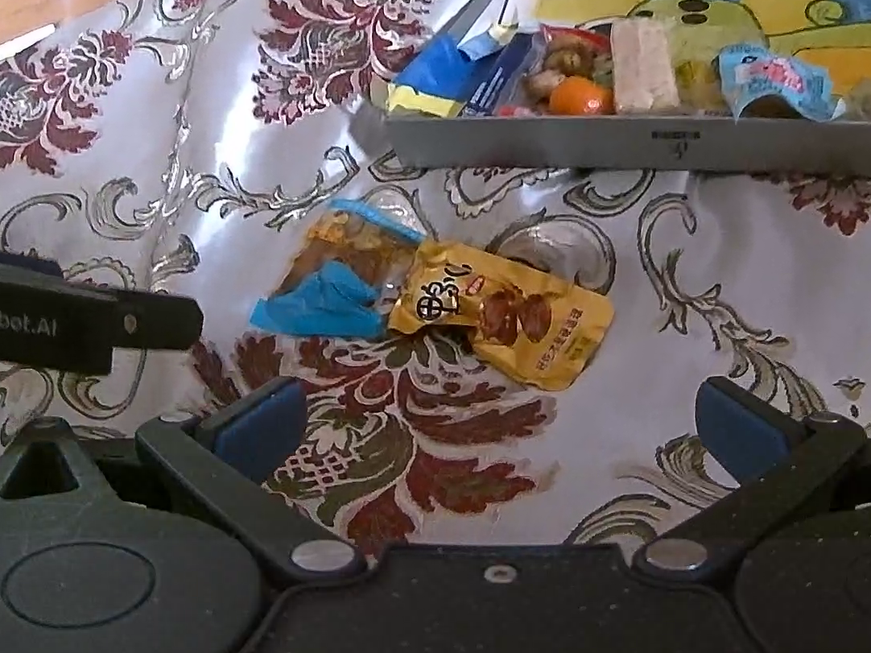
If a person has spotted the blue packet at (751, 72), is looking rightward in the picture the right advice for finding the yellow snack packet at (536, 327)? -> no
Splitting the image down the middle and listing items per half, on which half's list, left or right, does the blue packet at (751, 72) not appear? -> left
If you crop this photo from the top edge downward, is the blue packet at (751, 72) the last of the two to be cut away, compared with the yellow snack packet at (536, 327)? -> no
